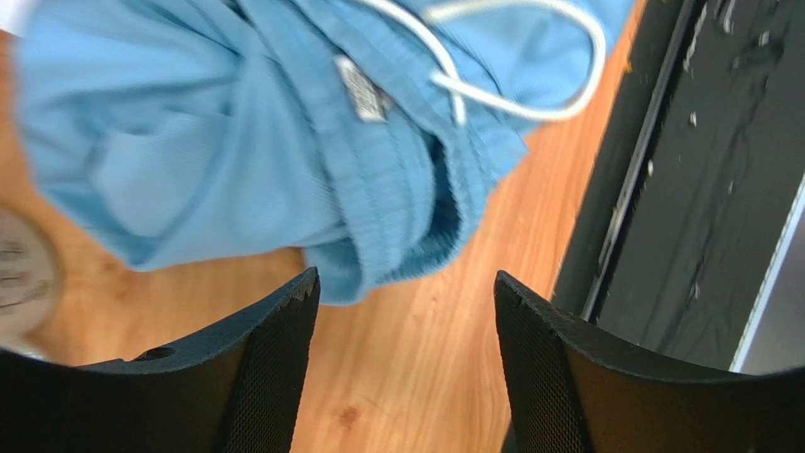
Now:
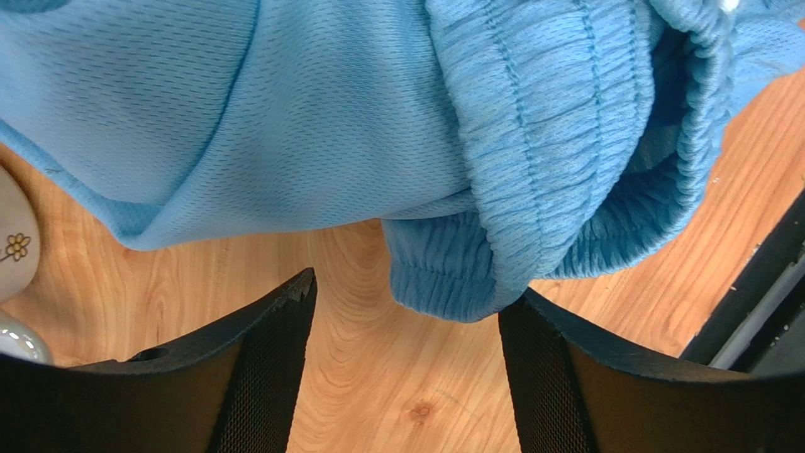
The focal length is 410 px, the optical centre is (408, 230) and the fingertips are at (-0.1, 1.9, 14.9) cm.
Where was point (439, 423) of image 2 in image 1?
[363, 426]
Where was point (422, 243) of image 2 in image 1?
[327, 261]
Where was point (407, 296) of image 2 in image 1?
[325, 296]
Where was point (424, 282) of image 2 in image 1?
[331, 282]
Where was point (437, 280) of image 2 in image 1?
[339, 284]
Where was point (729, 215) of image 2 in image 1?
[536, 242]
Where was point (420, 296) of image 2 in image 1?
[329, 291]
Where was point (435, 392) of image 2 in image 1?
[357, 397]
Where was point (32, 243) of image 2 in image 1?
[51, 289]
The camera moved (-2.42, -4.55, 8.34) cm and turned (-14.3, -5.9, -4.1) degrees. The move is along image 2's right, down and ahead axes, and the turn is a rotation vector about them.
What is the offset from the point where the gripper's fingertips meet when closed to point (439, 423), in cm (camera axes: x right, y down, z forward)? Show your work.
In image 1: (363, 426)
Lens distortion: small
Without the rotation = (363, 426) rotated by (14.3, 5.9, 4.1) degrees = (398, 309)
Parallax in y = 309 - 423 = -114 px
Pixels from centre = 309 - 230 = 79 px
Depth = (focal length * move down - pixels from centre * move ahead) / parallax = (410 * (-4.55) - 79 * 8.34) / (-114) = (-1865.5 - 658.86) / (-114) = -2524.36 / (-114) = 22.1 cm
Right of the camera: about 1.7 cm
Down from the camera: about 10.6 cm
From the fingertips = (right, down, depth) - fingertips = (1.7, 10.6, 22.1) - (-0.1, 1.9, 14.9) = (1.8, 8.7, 7.2) cm
Between the fingers? no
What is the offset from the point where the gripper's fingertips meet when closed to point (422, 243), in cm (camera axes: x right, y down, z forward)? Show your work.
In image 1: (327, 261)
Lens distortion: small
Without the rotation = (327, 261) rotated by (14.3, 5.9, 4.1) degrees = (371, 154)
Parallax in y = 154 - 243 = -89 px
Pixels from centre = 154 - 230 = -76 px
Depth = (focal length * move down - pixels from centre * move ahead) / parallax = (410 * (-4.55) - (-76) * 8.34) / (-89) = (-1865.5 - (-633.84)) / (-89) = -1231.66 / (-89) = 13.8 cm
Right of the camera = (x - centre x) * depth / focal length = (422 - 408) * 13.8 / 410 = 0.5 cm
Down from the camera = (y - centre y) * depth / focal length = (243 - 230) * 13.8 / 410 = 0.4 cm
From the fingertips = (right, down, depth) - fingertips = (0.5, 0.4, 13.8) - (-0.1, 1.9, 14.9) = (0.6, -1.5, -1.1) cm
Between the fingers? maybe
